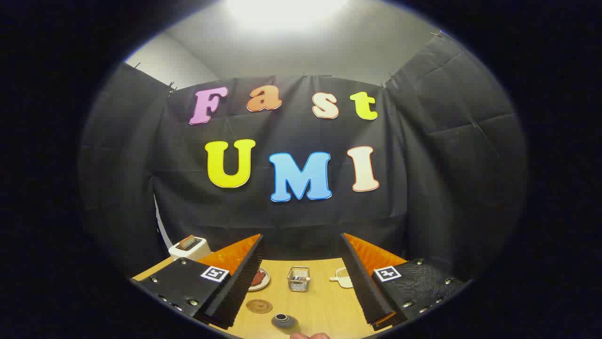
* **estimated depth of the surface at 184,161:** 74.0 cm
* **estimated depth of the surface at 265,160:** 78.2 cm
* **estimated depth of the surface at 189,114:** 76.4 cm
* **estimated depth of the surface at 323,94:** 83.5 cm
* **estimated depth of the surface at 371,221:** 78.3 cm
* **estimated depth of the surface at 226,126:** 78.2 cm
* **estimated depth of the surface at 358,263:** 8.7 cm
